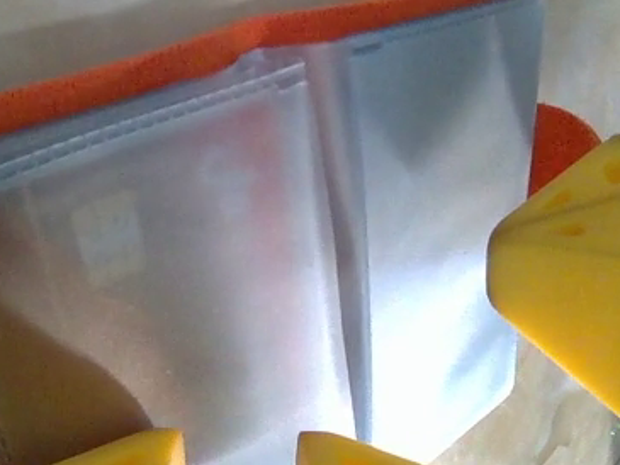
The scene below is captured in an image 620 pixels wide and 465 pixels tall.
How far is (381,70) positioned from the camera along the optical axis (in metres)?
0.107

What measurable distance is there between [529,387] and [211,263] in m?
0.166

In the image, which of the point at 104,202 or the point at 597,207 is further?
the point at 597,207

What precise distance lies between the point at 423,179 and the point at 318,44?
3.2 cm

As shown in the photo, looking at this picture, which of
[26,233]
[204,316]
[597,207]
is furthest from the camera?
[597,207]

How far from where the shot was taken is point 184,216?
0.088 m

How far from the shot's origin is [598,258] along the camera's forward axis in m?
0.104

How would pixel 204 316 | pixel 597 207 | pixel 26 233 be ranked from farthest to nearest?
pixel 597 207
pixel 204 316
pixel 26 233

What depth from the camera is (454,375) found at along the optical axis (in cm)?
14.4

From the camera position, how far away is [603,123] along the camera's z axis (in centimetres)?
22.4

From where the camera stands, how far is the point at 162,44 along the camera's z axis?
91 millimetres

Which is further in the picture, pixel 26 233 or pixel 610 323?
pixel 610 323

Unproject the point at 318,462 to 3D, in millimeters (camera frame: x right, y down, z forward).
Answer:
(1, 28, 82)

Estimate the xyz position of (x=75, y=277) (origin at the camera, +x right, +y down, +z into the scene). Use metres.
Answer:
(-0.029, 0.005, 0.079)

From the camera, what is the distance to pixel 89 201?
7.8 cm

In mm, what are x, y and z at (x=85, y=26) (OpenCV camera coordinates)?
(-28, -26, 82)

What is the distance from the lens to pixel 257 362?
103 millimetres

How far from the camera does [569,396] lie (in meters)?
0.264

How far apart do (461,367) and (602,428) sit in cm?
19.9

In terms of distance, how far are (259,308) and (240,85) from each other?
33mm

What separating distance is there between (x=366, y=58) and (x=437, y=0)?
32mm

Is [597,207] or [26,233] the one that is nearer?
[26,233]

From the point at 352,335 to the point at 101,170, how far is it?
0.057 m
